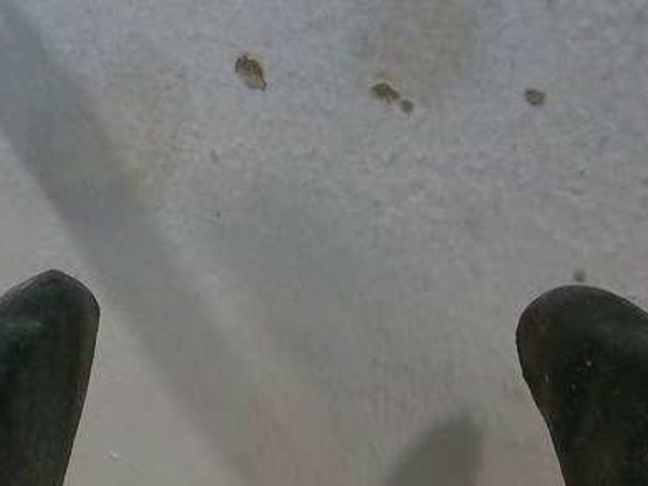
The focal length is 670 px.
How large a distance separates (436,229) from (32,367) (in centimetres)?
9.0

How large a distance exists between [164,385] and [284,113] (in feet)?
0.358

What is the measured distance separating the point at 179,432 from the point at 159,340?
0.035 m

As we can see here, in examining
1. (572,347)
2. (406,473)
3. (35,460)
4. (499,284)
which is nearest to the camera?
(35,460)

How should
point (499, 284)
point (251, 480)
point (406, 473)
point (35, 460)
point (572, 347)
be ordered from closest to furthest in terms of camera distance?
point (35, 460) → point (572, 347) → point (499, 284) → point (406, 473) → point (251, 480)

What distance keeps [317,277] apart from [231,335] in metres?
0.040

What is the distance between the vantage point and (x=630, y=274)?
0.402 feet

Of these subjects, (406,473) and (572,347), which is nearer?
(572,347)

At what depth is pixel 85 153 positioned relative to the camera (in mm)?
197

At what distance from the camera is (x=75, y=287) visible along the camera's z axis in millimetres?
91

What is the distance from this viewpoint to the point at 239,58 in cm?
15.3

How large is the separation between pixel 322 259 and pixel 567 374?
7.7cm

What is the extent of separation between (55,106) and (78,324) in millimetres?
132

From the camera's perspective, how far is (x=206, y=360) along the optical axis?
0.199 m

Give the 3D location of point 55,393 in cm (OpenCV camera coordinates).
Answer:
(-3.2, 1.8, 7.5)

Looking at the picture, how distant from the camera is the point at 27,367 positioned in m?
0.069

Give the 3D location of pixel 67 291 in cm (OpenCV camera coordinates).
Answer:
(-3.5, 0.7, 8.8)

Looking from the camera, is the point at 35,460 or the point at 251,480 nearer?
the point at 35,460

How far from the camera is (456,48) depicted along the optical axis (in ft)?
0.410

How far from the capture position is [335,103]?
0.143 metres

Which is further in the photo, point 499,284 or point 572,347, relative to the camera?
point 499,284

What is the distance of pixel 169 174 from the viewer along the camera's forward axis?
0.588 feet

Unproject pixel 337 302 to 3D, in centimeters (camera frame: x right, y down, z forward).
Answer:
(0.3, 1.4, 16.2)
